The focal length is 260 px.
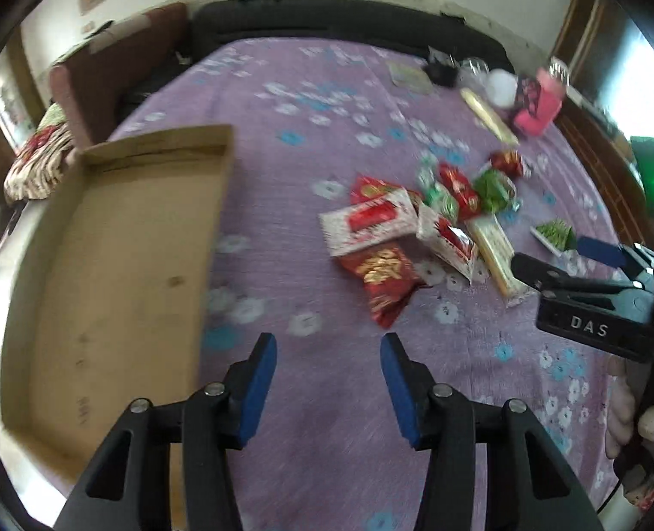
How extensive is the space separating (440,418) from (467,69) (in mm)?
605

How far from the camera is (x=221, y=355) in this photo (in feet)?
0.503

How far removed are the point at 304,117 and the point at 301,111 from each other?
0.016 m

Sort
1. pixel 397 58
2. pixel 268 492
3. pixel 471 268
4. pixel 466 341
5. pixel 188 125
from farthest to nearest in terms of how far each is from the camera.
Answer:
1. pixel 397 58
2. pixel 188 125
3. pixel 471 268
4. pixel 466 341
5. pixel 268 492

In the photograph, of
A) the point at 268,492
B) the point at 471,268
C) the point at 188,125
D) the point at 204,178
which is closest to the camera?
the point at 268,492

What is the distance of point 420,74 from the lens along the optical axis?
1.312 ft

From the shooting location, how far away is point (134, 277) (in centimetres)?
16.5

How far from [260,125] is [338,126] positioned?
0.091 meters

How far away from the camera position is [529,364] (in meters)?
0.164

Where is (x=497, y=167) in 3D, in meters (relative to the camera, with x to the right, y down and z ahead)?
(0.217, -0.128, 0.271)

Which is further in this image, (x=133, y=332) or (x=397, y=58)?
(x=397, y=58)

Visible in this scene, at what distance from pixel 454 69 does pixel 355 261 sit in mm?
474

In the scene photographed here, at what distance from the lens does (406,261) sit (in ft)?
0.533

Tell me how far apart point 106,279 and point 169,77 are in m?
1.300

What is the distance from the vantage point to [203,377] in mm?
145

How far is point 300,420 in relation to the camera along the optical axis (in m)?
0.139

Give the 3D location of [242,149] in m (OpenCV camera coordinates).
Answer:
(-0.088, -0.122, 0.248)

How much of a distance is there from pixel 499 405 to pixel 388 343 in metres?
0.135

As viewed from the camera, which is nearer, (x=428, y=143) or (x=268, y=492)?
(x=268, y=492)

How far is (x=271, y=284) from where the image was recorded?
181 mm

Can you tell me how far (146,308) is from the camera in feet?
0.512

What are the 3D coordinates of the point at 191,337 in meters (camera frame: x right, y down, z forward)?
(-0.089, 0.047, 0.153)

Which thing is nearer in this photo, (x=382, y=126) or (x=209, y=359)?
(x=209, y=359)
